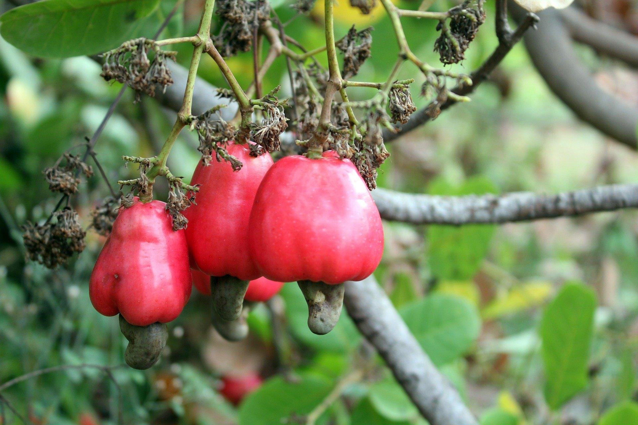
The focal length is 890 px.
the dried flower cluster located at (138, 66) distance from viewpoint: 47.5 cm
camera depth of the fruit cluster located at (240, 247): 49.1 cm
the broad rounded leaf located at (567, 342) depth value: 84.4 cm
